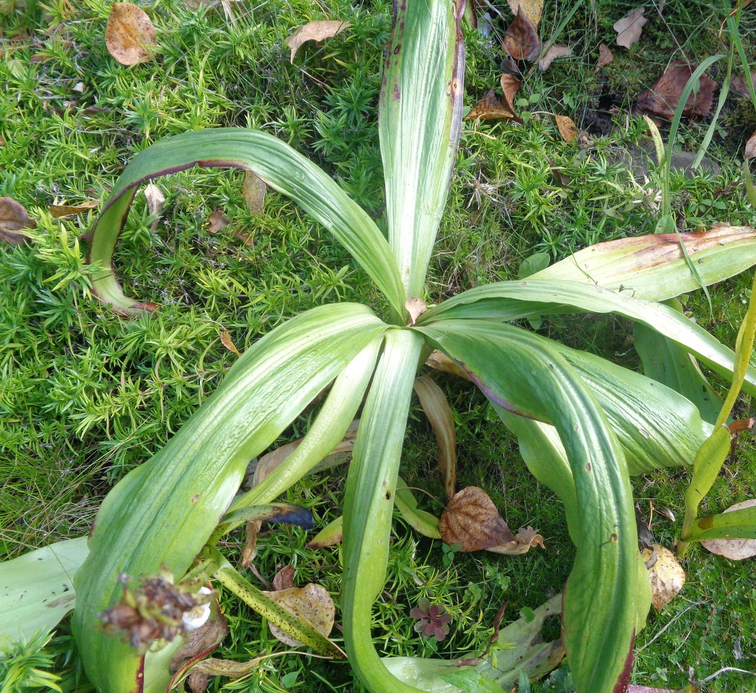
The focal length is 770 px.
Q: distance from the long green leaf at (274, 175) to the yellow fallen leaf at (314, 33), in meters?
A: 0.194
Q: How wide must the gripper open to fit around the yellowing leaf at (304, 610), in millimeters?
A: 50
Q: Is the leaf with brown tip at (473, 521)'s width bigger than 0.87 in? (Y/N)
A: Y.
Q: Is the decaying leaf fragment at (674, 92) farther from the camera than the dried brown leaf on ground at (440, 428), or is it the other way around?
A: decaying leaf fragment
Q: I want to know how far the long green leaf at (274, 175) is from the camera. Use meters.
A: 0.582
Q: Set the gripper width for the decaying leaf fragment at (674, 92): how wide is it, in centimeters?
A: 5.3
